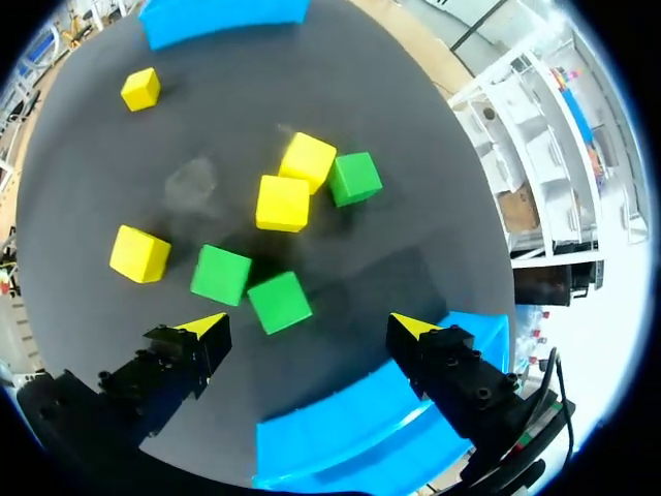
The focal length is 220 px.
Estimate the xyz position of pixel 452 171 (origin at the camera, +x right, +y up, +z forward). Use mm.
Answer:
(150, 78, 200)

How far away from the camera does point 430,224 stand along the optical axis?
183 mm

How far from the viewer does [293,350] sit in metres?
0.145

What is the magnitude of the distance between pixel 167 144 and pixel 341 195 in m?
0.152

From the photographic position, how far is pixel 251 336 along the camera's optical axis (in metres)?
0.139

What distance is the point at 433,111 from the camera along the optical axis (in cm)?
20.7

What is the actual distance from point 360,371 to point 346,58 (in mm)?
324

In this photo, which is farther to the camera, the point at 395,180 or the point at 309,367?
the point at 395,180

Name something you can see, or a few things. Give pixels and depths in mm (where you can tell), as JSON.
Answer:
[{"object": "lone yellow cube", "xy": [140, 88]}, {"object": "green plastic cube", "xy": [279, 301], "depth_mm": 119}]

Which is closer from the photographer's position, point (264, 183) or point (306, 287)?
point (264, 183)

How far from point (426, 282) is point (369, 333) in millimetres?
68

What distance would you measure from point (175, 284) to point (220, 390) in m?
0.088

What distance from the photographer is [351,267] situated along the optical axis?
0.161 meters

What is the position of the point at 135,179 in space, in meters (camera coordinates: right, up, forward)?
(-0.152, 0.052, 0.130)

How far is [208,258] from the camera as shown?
0.112 m

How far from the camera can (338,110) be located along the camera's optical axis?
17.6cm

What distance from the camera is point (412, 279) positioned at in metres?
0.172

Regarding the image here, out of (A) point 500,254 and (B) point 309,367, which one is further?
(A) point 500,254
